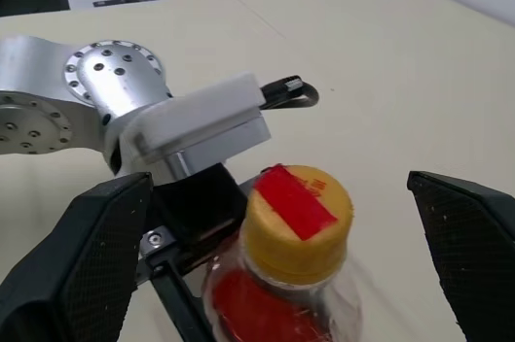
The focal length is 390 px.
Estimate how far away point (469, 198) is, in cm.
7.7
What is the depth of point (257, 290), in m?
0.12
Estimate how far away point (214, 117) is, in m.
0.13
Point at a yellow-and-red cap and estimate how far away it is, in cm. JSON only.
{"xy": [298, 222], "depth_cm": 10.0}
